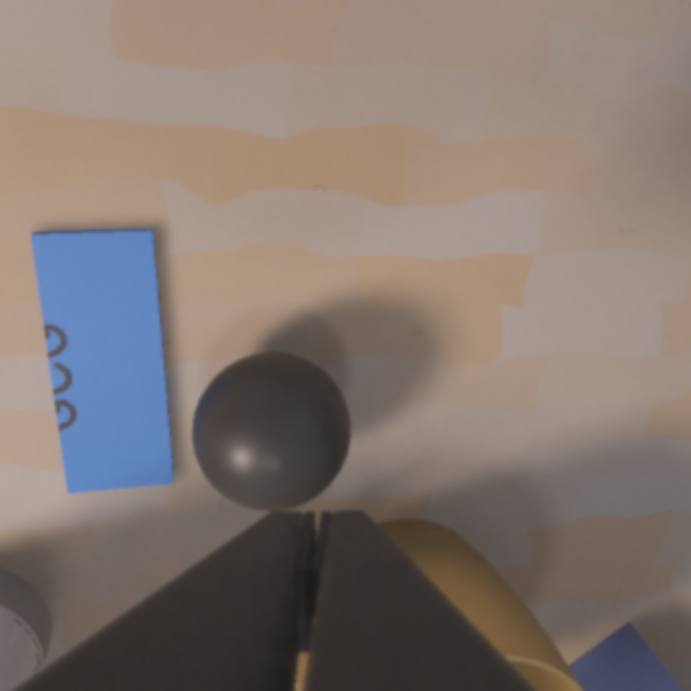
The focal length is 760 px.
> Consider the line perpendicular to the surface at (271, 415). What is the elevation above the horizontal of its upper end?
Approximately 52°.
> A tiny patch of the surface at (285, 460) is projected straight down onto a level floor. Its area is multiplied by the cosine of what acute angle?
Approximately 7°.
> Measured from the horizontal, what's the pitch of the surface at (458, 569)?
Approximately 84°.
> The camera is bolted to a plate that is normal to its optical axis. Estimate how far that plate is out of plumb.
Approximately 67°.
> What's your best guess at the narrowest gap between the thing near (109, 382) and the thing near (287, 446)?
Approximately 0.012 metres.
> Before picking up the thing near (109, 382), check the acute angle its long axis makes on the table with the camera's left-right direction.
Approximately 90°.
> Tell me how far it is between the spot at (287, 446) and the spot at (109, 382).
Approximately 0.059 metres.
